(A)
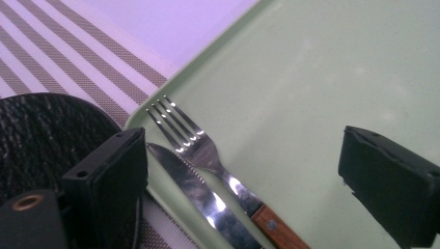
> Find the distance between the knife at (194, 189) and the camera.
154 millimeters.
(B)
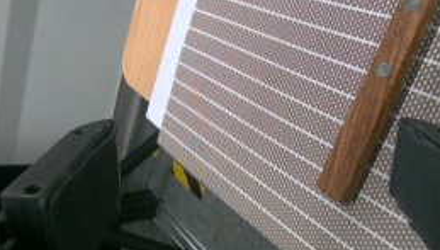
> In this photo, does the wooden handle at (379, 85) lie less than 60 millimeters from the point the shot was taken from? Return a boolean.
False
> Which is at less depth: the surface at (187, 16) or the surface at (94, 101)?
The surface at (187, 16).
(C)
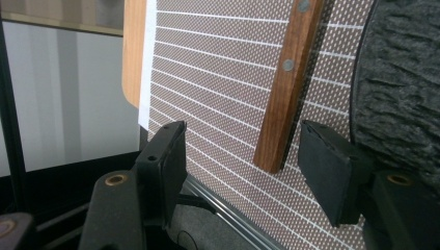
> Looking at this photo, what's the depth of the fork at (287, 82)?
113 millimeters.
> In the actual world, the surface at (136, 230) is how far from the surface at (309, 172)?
67 millimeters.
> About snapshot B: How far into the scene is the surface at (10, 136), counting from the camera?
1188 millimeters.
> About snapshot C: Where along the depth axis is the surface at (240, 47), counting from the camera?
145 millimeters.
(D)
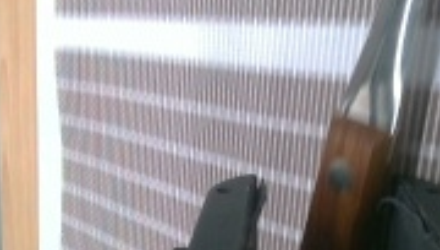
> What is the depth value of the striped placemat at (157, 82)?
160 millimeters.
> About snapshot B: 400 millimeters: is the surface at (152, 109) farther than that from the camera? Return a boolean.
False
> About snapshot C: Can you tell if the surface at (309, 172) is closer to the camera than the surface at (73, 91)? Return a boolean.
True
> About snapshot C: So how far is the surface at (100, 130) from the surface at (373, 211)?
1316 millimeters.
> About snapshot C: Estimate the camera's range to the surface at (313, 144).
86 millimeters.
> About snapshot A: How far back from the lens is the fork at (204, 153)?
166 millimeters.
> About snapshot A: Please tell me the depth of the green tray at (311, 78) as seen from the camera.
183 millimeters.
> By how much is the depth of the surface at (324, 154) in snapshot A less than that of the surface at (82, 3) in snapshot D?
32 millimeters.
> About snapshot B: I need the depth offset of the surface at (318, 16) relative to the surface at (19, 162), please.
-1047 millimeters.
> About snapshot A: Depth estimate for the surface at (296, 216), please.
142 millimeters.
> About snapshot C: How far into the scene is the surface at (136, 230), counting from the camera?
52 millimeters.
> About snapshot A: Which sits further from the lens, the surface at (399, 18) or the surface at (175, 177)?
The surface at (399, 18).
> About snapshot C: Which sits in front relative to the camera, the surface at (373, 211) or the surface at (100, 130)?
The surface at (373, 211).
